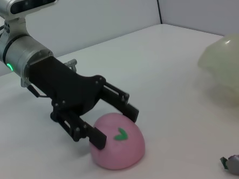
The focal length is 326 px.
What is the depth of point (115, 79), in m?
0.630
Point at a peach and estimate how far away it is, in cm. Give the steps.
Position in the image: (118, 143)
Edges: (117, 113), (117, 170)
Size in the image = 170 − 113 = 57 px
Real size ≈ 6.9 cm
Depth = focal length × real size ÷ size in the image = 326 × 6.9 ÷ 57 = 39.5 cm
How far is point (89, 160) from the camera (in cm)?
40.7
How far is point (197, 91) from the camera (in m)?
0.505
